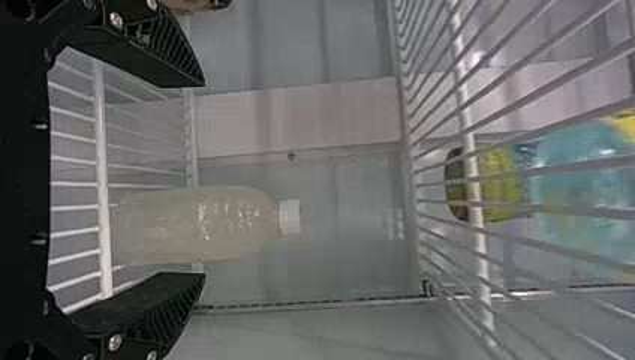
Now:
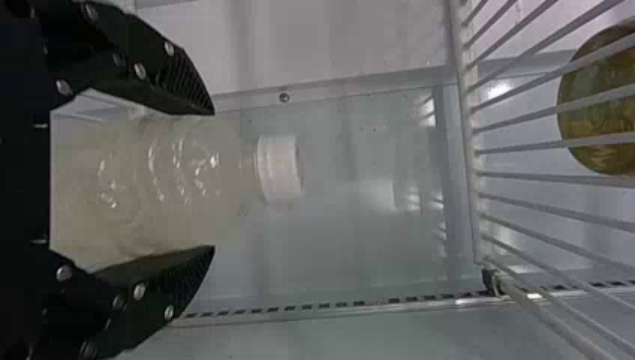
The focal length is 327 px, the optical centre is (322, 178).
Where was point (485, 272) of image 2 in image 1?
[424, 282]
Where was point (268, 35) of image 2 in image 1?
[282, 115]
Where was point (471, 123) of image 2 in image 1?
[416, 180]
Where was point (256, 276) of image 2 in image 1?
[266, 282]
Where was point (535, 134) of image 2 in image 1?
hidden
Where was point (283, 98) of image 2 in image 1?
[291, 156]
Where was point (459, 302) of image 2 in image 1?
[405, 301]
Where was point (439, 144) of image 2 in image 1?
[397, 192]
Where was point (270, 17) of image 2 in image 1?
[284, 104]
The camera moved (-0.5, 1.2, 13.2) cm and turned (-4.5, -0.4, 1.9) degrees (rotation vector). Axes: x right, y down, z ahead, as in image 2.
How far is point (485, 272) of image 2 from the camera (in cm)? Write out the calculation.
Match in image 1: (424, 282)
Lens distortion: small
Without the rotation = (424, 282) rotated by (4.5, 0.4, -1.9) degrees = (427, 251)
Disparity in x = 427 - 485 = -58 px
Pixels from centre = 427 - 322 = 105 px
Depth = (focal length * move right - pixels from centre * move ahead) / disparity = (327 * (-0.5) - 105 * 13.2) / (-58) = (-163.5 - 1386) / (-58) = -1549.5 / (-58) = 26.7 cm
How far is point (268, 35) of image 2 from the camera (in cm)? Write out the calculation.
Match in image 1: (282, 115)
Lens distortion: small
Without the rotation = (282, 115) rotated by (4.5, 0.4, -1.9) degrees = (281, 89)
Disparity in y = 89 - 35 = 54 px
Pixels from centre = 89 - 178 = -89 px
Depth = (focal length * move down - pixels from centre * move ahead) / disparity = (327 * 1.2 - (-89) * 13.2) / 54 = (392.4 - (-1174.8)) / 54 = 1567.2 / 54 = 29.0 cm
